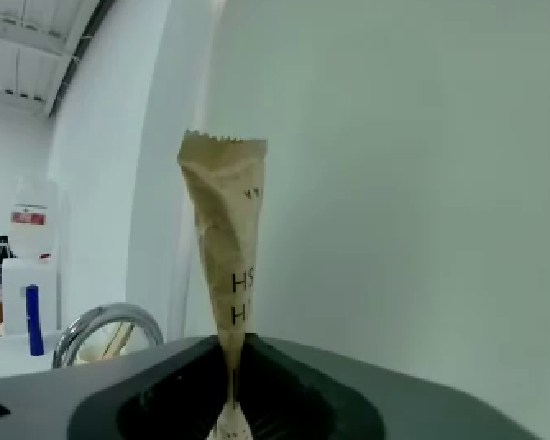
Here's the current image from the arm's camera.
The scene depth at the sleeve at (224, 235) is 8.9 centimetres.
Seen from the camera, of the surface at (449, 227) and the surface at (51, 197) the further one is the surface at (51, 197).
Of the surface at (414, 343) and the surface at (163, 9), the camera is farther from the surface at (163, 9).
The scene depth at the surface at (135, 13) is 72.0 centimetres.
The distance from the camera to the surface at (373, 230) is 35.7 centimetres.
